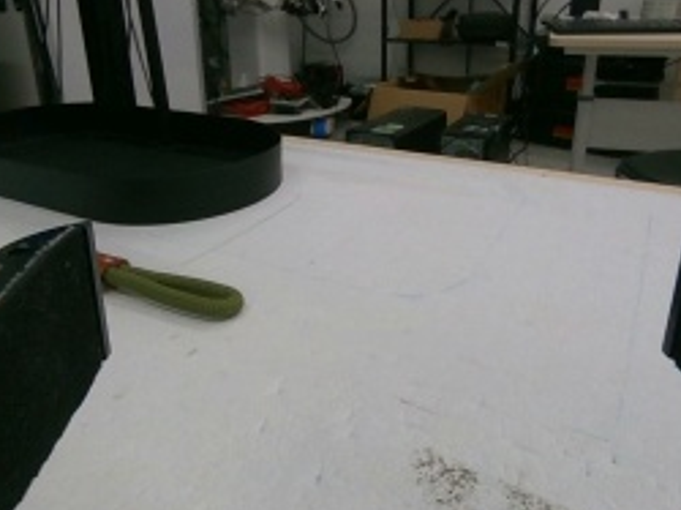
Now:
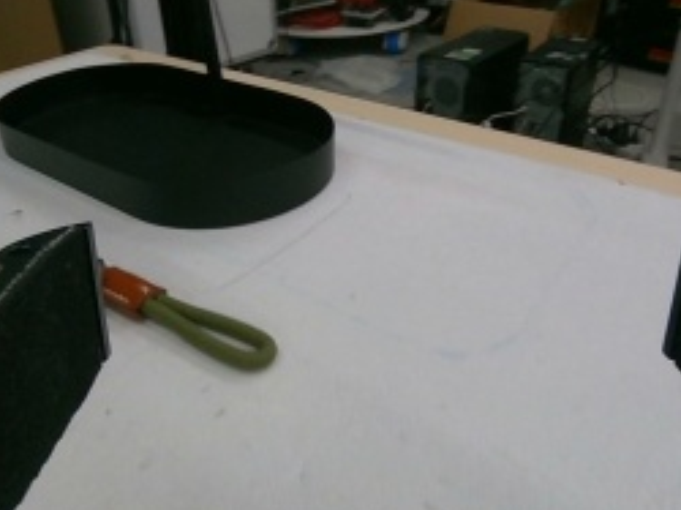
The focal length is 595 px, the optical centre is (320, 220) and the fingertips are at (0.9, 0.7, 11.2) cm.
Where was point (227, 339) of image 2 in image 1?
[194, 295]
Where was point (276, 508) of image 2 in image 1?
[257, 416]
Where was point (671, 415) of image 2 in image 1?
[611, 322]
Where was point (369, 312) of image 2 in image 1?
[328, 272]
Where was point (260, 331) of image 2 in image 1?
[226, 286]
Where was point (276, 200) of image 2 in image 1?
[231, 198]
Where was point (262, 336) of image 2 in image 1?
[229, 289]
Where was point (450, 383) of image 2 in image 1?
[412, 315]
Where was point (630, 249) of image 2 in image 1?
[559, 217]
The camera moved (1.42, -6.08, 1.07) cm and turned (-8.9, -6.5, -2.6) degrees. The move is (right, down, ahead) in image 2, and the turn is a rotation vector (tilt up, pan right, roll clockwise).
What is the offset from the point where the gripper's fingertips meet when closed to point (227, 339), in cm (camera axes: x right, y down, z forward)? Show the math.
Same point in image 1: (194, 295)
Lens distortion: small
Without the rotation = (194, 295) rotated by (8.9, 6.5, 2.6) degrees = (263, 197)
Shift in y = 197 − 339 = -142 px
Pixels from centre = 197 − 220 = -23 px
Depth = (focal length × move down − pixels from centre × move ahead) ÷ shift = (595 × (-6.08) − (-23) × 1.07) ÷ (-142) = (-3617.6 − (-24.61)) ÷ (-142) = -3592.99 ÷ (-142) = 25.3 cm
Right of the camera = (x − centre x) × depth ÷ focal length = (227 − 320) × 25.3 ÷ 595 = -4.0 cm
Down from the camera = (y − centre y) × depth ÷ focal length = (339 − 220) × 25.3 ÷ 595 = 5.1 cm
From the fingertips = (right, down, depth) − fingertips = (-4.0, 5.1, 25.3) − (0.9, 0.7, 11.2) = (-4.9, 4.4, 14.1) cm
Between the fingers? no
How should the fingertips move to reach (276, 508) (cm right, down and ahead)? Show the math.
Same point in image 1: (257, 416)
Lens distortion: small
Without the rotation = (257, 416) rotated by (8.9, 6.5, 2.6) degrees = (320, 315)
Shift in y = 315 − 508 = -193 px
Pixels from centre = 315 − 220 = 95 px
Depth = (focal length × move down − pixels from centre × move ahead) ÷ shift = (595 × (-6.08) − 95 × 1.07) ÷ (-193) = (-3617.6 − 101.65) ÷ (-193) = -3719.25 ÷ (-193) = 19.3 cm
Right of the camera = (x − centre x) × depth ÷ focal length = (276 − 320) × 19.3 ÷ 595 = -1.4 cm
Down from the camera = (y − centre y) × depth ÷ focal length = (508 − 220) × 19.3 ÷ 595 = 9.3 cm
From the fingertips = (right, down, depth) − fingertips = (-1.4, 9.3, 19.3) − (0.9, 0.7, 11.2) = (-2.3, 8.6, 8.1) cm
Between the fingers? no
